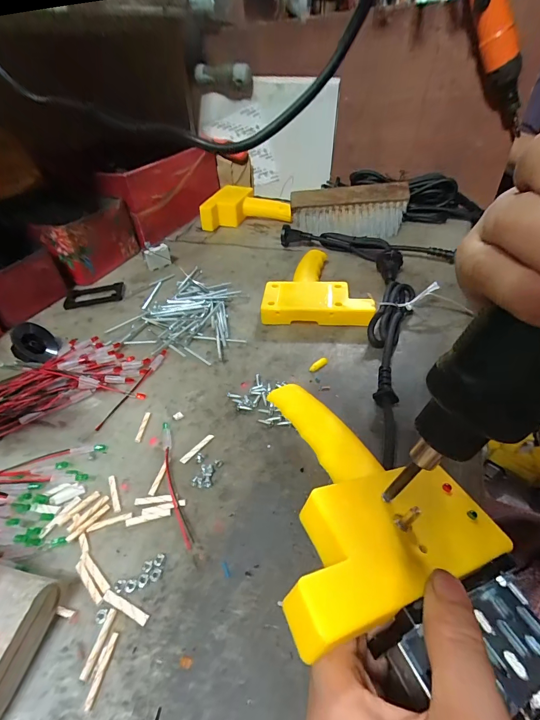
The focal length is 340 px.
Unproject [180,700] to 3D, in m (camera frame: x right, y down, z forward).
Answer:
(-0.044, 0.169, 0.170)

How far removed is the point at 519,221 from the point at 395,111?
578 mm

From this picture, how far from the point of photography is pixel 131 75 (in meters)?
0.59

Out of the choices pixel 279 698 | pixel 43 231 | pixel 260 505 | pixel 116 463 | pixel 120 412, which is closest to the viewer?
pixel 279 698

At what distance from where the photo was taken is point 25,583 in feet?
0.61

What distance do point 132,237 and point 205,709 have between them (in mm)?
564

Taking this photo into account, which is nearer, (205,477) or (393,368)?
(205,477)

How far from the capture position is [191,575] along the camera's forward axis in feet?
0.69

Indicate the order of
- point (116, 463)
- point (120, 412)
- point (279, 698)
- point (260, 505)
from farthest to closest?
point (120, 412)
point (116, 463)
point (260, 505)
point (279, 698)

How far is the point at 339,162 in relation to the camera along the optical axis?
0.66m

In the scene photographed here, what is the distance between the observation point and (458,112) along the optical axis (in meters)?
0.56

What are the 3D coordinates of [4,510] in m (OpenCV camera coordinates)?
(-0.186, 0.106, 0.237)

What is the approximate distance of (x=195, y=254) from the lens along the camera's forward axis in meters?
0.55

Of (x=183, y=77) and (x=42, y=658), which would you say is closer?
(x=42, y=658)

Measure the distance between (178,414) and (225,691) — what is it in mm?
185

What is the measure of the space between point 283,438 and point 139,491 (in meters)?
0.12

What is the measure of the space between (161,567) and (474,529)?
7.28 inches

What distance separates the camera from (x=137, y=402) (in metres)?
0.32

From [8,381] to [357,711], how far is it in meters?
0.37

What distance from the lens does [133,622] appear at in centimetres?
19.3

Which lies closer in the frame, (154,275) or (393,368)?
(393,368)

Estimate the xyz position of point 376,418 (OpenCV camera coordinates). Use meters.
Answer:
(0.090, 0.049, 0.290)

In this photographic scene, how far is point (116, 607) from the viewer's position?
198mm
